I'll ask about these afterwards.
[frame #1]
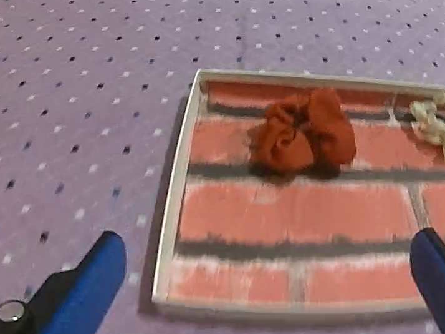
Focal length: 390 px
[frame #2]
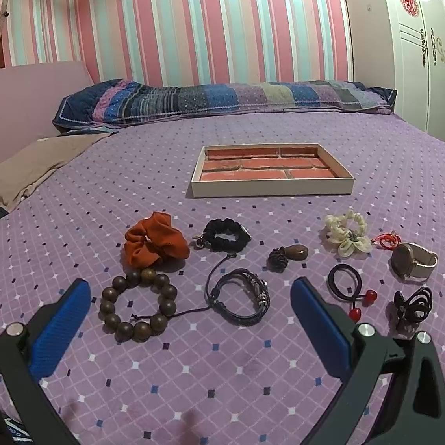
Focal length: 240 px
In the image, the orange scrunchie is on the left.
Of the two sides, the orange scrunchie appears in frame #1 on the right.
